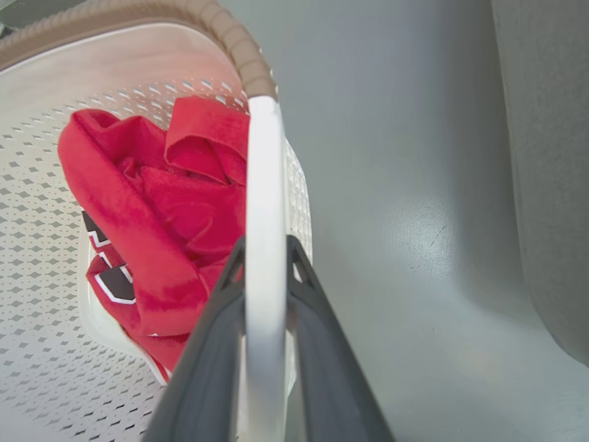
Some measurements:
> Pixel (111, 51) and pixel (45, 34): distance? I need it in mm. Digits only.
32
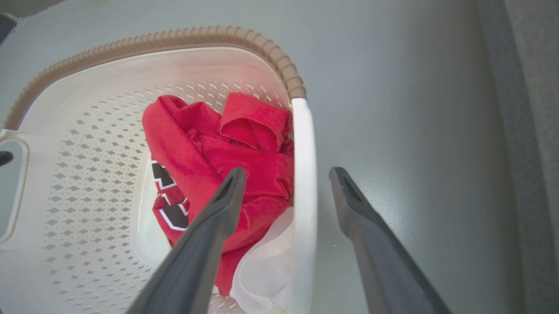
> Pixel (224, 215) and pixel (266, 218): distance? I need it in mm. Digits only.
87
